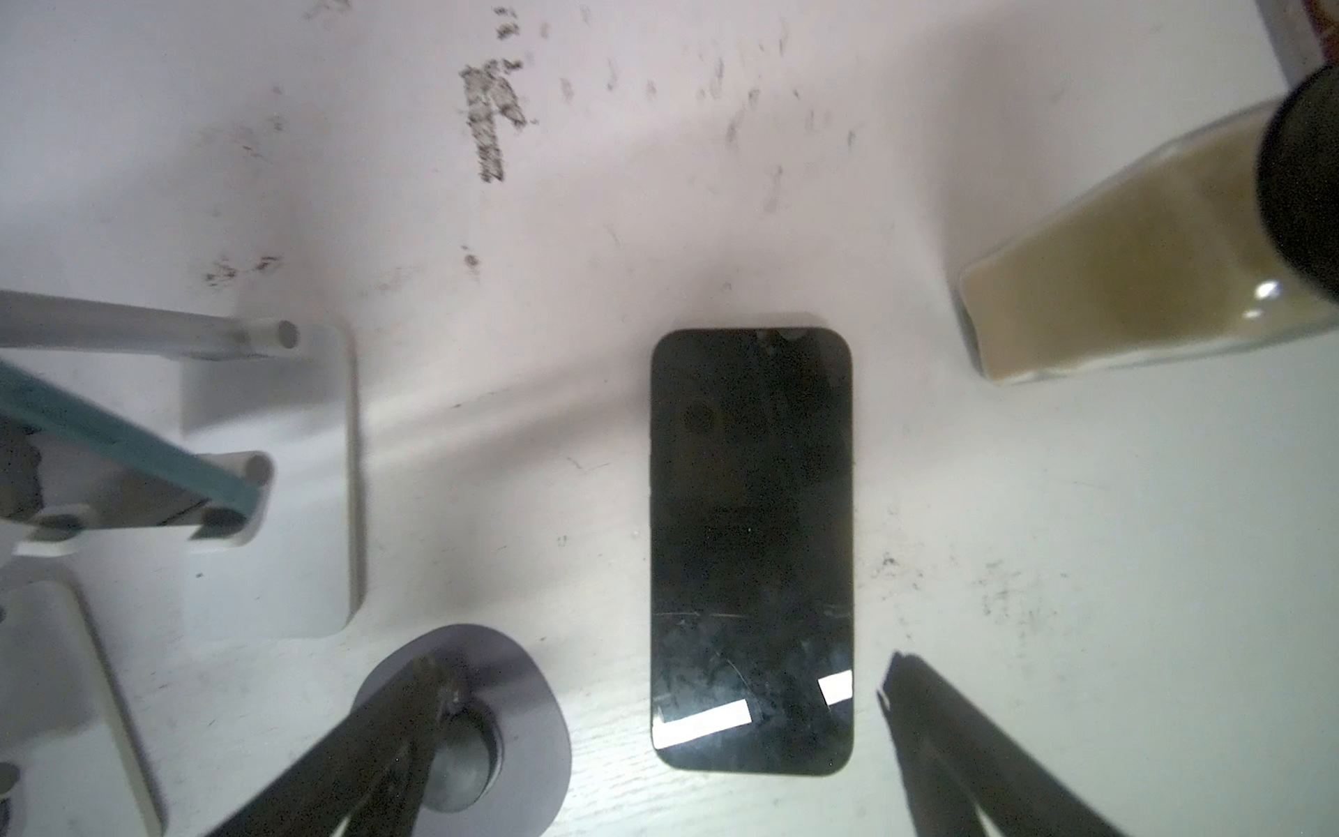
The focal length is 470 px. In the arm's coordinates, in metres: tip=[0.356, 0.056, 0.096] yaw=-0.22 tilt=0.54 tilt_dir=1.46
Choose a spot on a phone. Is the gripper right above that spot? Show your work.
Phone: pixel (750, 552)
Where the gripper would land: (676, 576)
Gap right in the image: about 0.026 m
Gap up in the image: about 0.009 m
Image right, in the arm's axes = (cos(yaw), sin(yaw)) = (cos(-0.22), sin(-0.22)) = (0.976, -0.218)
Image up, in the arm's axes = (-sin(yaw), cos(yaw)) = (0.218, 0.976)
Move = gap right * image right + gap up * image up = 0.026 * (0.976, -0.218) + 0.009 * (0.218, 0.976) = (0.027, 0.003) m
New position = tip + move = (0.356, 0.056) + (0.027, 0.003) = (0.383, 0.059) m
Length of the move = sqrt(0.027^2 + 0.003^2) = 0.027 m
Lined up (within 0.02 m)? 0.027 >= 0.02, so no
